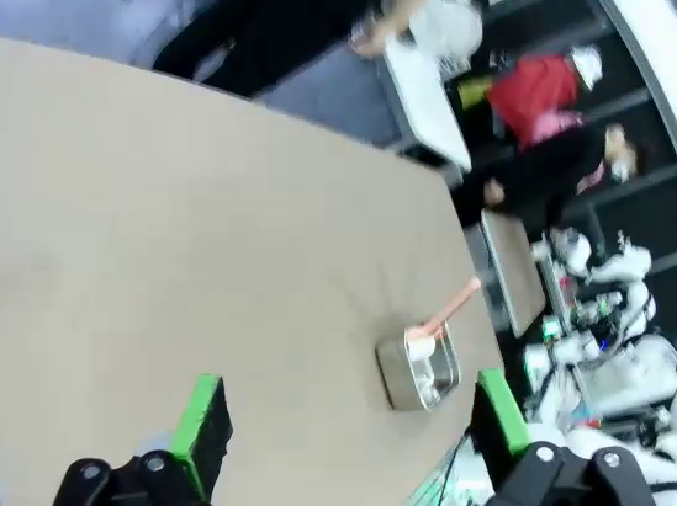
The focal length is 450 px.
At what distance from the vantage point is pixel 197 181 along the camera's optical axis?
464mm

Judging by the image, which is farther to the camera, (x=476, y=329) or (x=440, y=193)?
(x=440, y=193)

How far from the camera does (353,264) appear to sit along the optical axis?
0.672m

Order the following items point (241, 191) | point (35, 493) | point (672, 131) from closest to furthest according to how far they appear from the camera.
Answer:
point (35, 493), point (241, 191), point (672, 131)

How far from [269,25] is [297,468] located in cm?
110.0

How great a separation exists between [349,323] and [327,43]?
2.866 feet

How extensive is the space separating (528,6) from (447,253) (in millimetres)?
3483

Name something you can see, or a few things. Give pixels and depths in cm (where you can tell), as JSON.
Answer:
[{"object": "table", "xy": [137, 229], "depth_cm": 38.0}, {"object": "pan", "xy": [419, 372]}]

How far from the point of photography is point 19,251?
0.912ft

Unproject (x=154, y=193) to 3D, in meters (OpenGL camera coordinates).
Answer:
(-0.179, 0.058, -0.408)

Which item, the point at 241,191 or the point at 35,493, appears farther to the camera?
the point at 241,191

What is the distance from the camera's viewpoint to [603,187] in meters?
3.197

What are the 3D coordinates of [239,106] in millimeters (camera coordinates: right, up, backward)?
(-132, 196, -567)

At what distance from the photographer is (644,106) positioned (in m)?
2.896

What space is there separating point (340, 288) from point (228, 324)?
0.716 feet

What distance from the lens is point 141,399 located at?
32.6cm

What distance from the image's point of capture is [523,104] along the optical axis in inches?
93.79

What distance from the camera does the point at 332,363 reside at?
0.551 m
